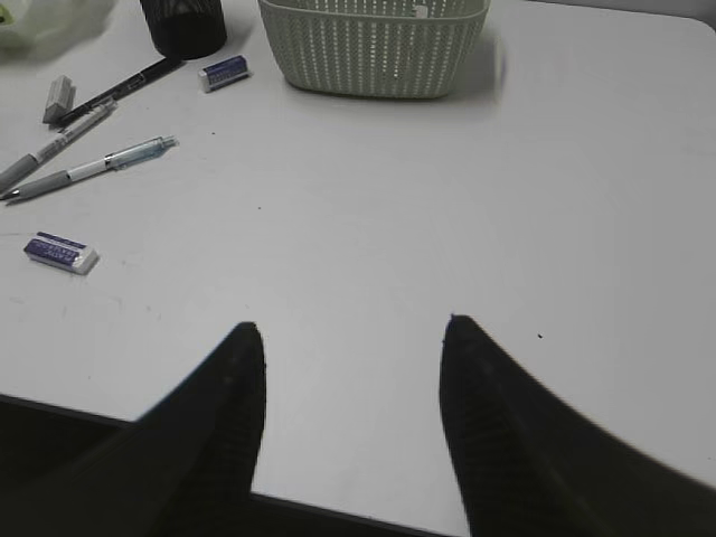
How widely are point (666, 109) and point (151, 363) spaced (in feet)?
1.653

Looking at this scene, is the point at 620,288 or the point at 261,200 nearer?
the point at 620,288

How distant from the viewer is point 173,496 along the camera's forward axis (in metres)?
0.063

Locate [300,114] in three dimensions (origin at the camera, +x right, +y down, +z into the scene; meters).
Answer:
(-0.057, -0.127, 0.524)

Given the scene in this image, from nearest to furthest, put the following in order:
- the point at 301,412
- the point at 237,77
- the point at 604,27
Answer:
the point at 301,412, the point at 237,77, the point at 604,27

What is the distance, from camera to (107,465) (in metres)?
0.069

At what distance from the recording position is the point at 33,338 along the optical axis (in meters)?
0.380

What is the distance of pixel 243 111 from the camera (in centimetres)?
52.6

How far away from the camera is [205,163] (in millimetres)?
483

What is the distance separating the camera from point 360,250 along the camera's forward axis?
42.5 centimetres

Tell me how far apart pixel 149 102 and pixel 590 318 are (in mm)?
437

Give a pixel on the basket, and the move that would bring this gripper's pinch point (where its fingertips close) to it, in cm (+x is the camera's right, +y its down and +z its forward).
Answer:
(374, 46), offset (1.3, -20.1, 36.0)

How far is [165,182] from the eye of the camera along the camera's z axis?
18.45 inches

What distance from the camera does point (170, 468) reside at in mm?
68

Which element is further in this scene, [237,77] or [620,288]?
[237,77]

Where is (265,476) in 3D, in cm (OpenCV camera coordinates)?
(-5.5, 13.4, 32.4)

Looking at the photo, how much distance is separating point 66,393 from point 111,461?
0.333 meters

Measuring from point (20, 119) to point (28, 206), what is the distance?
118 millimetres
